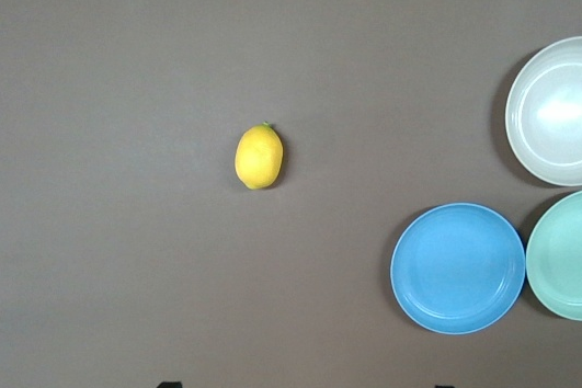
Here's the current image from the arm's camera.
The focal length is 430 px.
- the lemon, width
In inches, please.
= 2.4
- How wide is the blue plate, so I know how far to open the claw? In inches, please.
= 7.7
